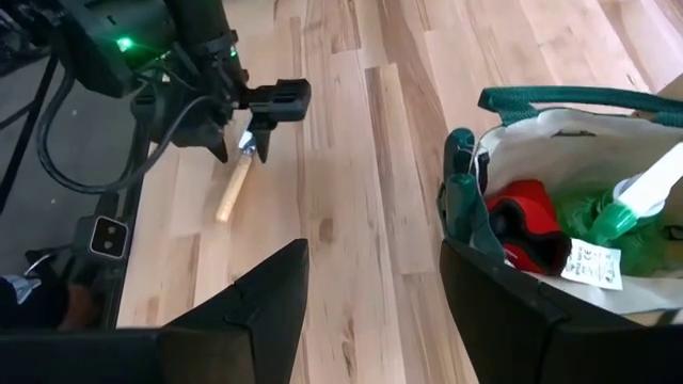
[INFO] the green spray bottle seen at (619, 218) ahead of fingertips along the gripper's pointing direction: 68 mm
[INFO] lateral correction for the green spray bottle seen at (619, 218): 131 mm right
